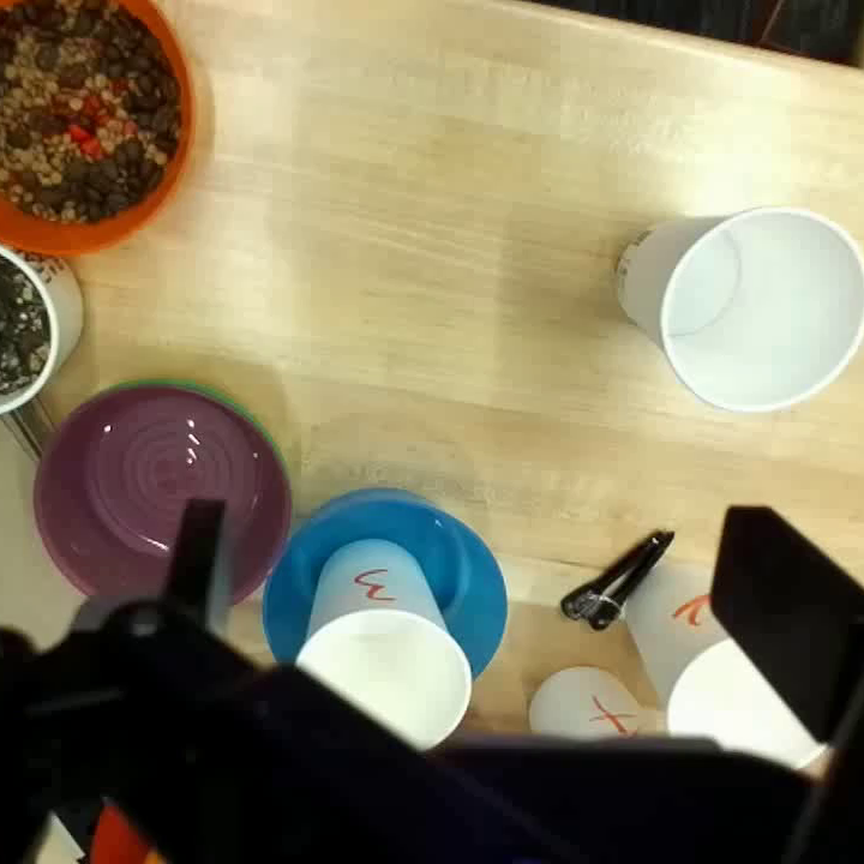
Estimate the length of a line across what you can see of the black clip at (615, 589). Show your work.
Physical size ~ 6.1 cm
Endpoints: (573, 621), (664, 554)
Apparent size = sqrt((664 - 573)**2 + (621 - 554)**2) = 113 px
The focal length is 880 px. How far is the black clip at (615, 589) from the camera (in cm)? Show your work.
Distance from the camera = focal length * physical size / apparent size = 880 * 6.1 / 113 = 47.5 cm
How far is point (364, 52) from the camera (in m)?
0.396
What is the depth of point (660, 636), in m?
0.439
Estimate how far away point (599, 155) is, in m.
0.413
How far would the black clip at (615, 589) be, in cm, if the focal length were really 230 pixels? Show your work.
Distance from the camera = focal length * physical size / apparent size = 230 * 6.1 / 113 = 12.4 cm
